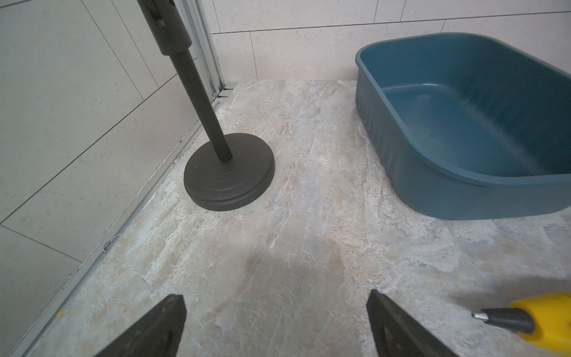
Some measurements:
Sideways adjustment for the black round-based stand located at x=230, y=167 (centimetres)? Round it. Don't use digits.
left by five centimetres
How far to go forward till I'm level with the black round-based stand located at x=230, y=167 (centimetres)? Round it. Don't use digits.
fifteen centimetres
